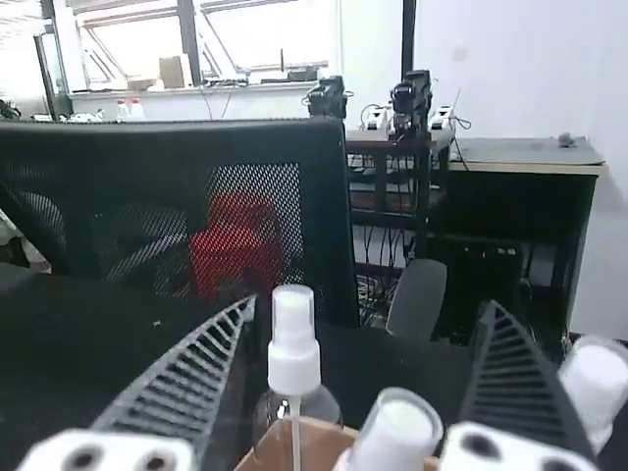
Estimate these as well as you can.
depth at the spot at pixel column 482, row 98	1.9 m.
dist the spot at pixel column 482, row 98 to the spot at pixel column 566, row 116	0.3 m.
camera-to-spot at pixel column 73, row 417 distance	0.3 m.
